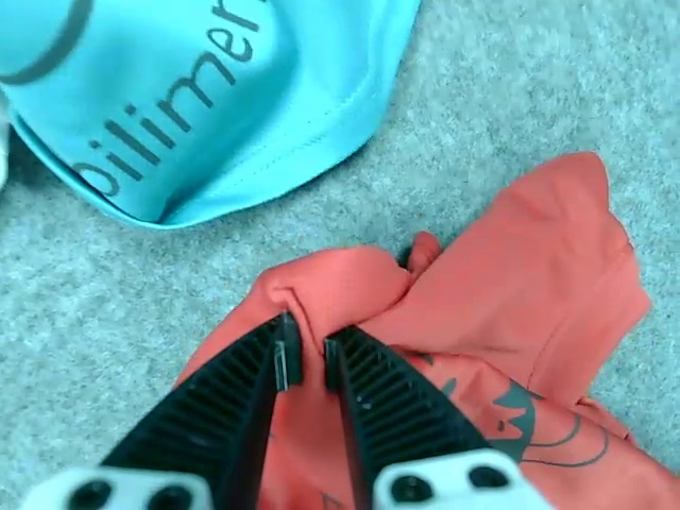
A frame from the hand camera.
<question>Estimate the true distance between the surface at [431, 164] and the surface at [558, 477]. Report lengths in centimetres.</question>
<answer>about 11.4 centimetres</answer>
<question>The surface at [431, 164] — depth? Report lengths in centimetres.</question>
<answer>about 18.7 centimetres</answer>
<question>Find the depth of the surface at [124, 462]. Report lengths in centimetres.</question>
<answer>about 8.0 centimetres</answer>
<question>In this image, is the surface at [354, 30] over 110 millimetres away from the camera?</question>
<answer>yes</answer>
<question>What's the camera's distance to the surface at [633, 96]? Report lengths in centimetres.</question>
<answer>about 19.8 centimetres</answer>
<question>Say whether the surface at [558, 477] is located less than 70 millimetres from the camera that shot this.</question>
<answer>no</answer>
